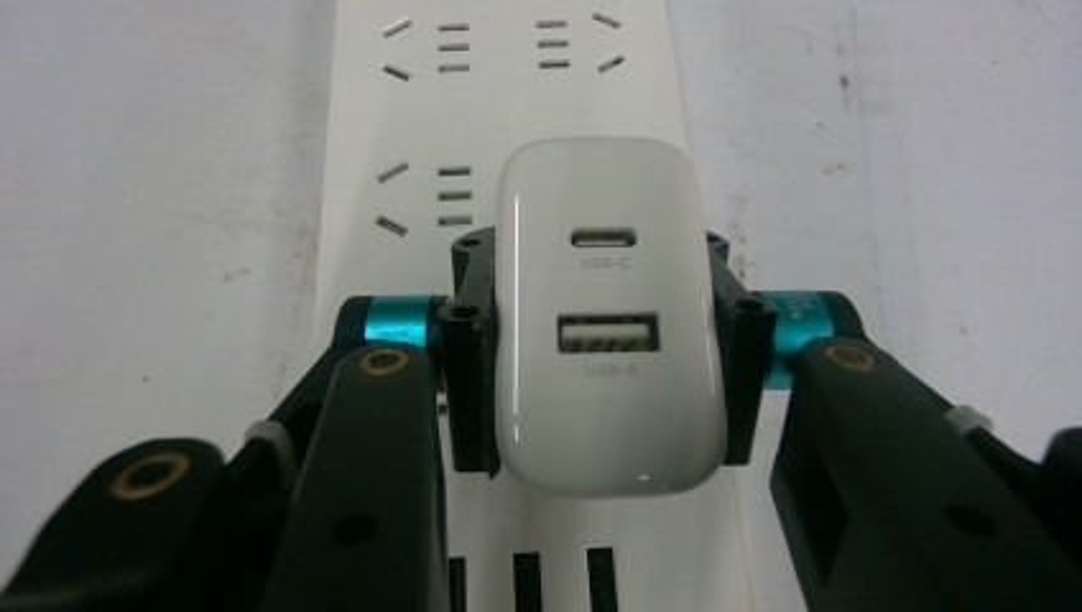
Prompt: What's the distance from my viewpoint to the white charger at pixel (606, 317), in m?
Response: The white charger at pixel (606, 317) sits about 0.084m away.

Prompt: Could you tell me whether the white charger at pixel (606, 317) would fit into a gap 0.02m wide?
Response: No

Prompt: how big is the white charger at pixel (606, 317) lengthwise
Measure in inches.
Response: Around 2.3in, longest side.

